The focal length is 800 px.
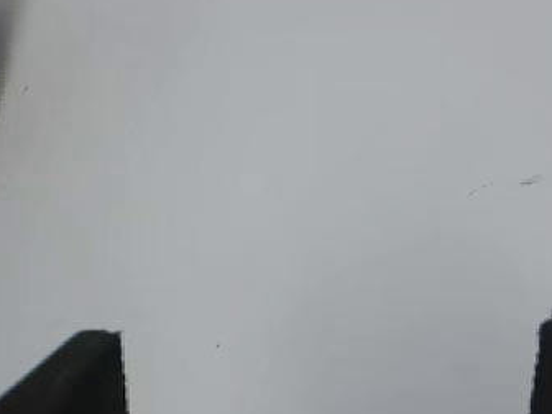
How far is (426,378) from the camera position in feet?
1.143

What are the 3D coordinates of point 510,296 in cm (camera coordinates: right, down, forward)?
(10.9, 4.2, 36.7)

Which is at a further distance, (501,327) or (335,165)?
(335,165)

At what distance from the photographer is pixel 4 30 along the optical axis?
499mm

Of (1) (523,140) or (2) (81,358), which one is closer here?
(2) (81,358)

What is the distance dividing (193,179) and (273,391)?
0.126 metres

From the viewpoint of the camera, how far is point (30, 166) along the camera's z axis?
17.25 inches

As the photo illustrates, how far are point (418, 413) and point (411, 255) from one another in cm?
7.9

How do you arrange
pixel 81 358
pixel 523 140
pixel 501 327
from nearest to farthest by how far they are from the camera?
pixel 81 358 < pixel 501 327 < pixel 523 140

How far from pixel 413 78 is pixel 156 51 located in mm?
150

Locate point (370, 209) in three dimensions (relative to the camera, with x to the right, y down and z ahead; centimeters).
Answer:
(4.7, 0.1, 40.2)

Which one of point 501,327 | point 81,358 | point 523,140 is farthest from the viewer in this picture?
point 523,140

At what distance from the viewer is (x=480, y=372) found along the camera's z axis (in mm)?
348

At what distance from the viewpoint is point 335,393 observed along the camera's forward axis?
0.349 meters

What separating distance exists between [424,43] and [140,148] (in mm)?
172

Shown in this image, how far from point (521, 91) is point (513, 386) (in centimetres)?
17.3

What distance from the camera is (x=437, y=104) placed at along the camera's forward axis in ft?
1.433

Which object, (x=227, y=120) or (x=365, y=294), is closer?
(x=365, y=294)

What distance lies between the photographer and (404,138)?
0.426 m

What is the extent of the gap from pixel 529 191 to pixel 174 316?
0.186 m

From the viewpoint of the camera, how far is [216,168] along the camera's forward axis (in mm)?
426

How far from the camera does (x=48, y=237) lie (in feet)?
1.348

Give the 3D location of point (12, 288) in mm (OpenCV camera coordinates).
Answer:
(-125, 39, 396)
